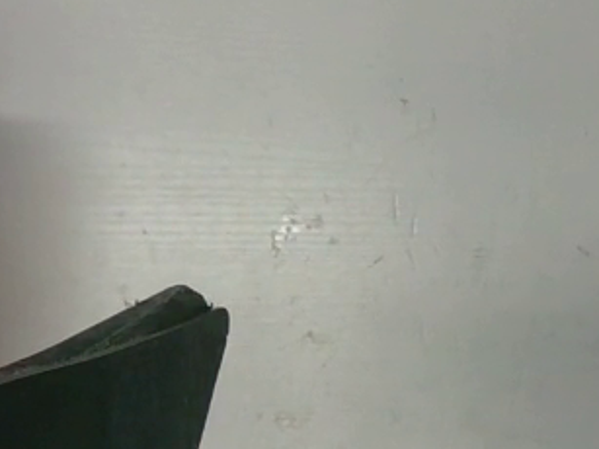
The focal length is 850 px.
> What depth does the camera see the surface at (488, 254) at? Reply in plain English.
The surface at (488, 254) sits 42.6 cm from the camera.
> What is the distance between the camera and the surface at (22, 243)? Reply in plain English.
The surface at (22, 243) has a depth from the camera of 46.2 cm.
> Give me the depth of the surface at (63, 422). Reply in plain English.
In this image, the depth of the surface at (63, 422) is roughly 10.3 cm.
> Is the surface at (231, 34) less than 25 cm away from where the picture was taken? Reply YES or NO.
NO
